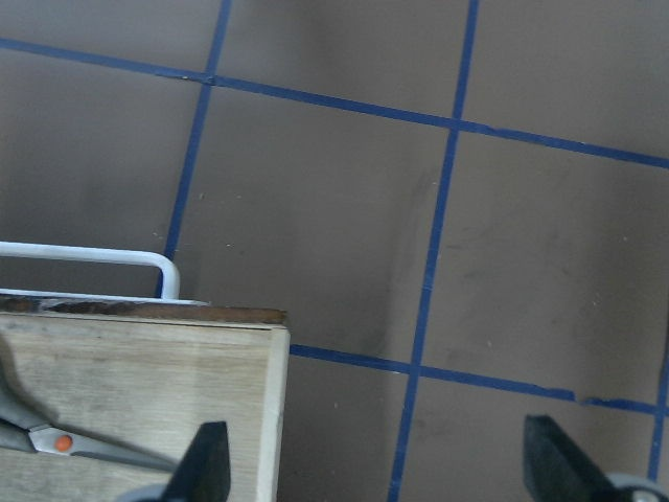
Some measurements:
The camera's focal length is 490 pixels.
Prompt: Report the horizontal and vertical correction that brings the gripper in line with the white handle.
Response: Left by 217 millimetres / up by 44 millimetres.

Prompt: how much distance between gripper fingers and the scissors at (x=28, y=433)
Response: About 275 millimetres.

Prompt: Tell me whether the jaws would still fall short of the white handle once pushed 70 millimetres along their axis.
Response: Yes.

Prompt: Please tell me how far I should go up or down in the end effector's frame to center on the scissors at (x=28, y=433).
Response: Down by 78 millimetres.

